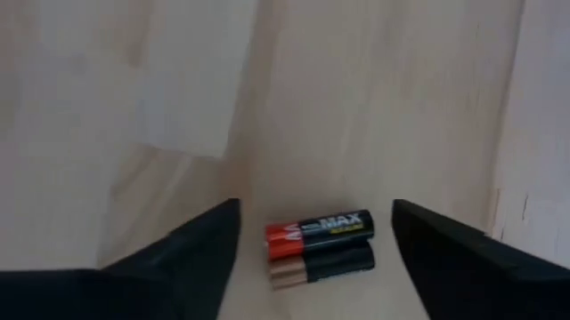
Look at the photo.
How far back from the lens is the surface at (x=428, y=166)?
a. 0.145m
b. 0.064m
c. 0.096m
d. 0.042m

a

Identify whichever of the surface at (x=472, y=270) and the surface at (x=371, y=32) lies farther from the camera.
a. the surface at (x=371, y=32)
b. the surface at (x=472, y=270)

a

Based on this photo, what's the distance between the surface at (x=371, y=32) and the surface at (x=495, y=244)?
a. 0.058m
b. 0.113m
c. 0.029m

b

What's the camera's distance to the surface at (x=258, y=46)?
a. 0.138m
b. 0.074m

a

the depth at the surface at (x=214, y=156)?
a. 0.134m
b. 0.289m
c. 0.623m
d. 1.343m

a

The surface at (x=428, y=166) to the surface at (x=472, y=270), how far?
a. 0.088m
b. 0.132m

a

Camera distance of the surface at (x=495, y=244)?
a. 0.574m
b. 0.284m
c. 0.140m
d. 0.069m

d

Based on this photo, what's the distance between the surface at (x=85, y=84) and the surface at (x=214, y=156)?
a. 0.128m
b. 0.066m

b

